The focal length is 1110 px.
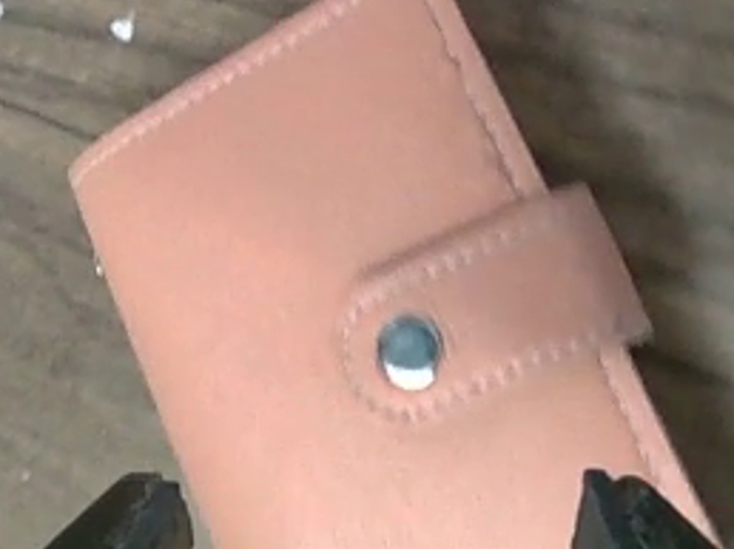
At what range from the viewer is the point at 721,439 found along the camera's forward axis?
0.161 m

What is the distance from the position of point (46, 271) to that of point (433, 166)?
94 mm

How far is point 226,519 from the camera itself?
0.576 ft

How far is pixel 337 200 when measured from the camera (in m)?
0.161

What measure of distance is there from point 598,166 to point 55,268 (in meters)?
0.107

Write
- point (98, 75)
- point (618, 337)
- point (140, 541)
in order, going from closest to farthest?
point (140, 541)
point (618, 337)
point (98, 75)

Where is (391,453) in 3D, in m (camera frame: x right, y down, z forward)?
(0.003, 0.025, 0.160)

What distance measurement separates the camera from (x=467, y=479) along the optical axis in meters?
0.157

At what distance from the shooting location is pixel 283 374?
166 millimetres

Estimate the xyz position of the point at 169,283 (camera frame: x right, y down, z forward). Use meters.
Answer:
(-0.031, 0.001, 0.175)

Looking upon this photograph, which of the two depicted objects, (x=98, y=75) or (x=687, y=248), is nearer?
(x=687, y=248)

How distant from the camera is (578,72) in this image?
0.164 m

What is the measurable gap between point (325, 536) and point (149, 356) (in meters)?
0.041

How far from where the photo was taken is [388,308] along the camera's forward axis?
6.12 inches

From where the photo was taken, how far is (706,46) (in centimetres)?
15.5

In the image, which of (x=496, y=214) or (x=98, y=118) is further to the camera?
(x=98, y=118)

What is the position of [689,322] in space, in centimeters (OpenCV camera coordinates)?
(4.6, 0.7, 16.1)

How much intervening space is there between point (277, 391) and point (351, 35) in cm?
5.3

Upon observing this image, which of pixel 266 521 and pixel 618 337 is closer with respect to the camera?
pixel 618 337

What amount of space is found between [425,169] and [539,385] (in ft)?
0.109

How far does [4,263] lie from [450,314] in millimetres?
107

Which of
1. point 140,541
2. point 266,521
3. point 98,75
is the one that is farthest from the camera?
point 98,75

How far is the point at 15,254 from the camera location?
21.8cm
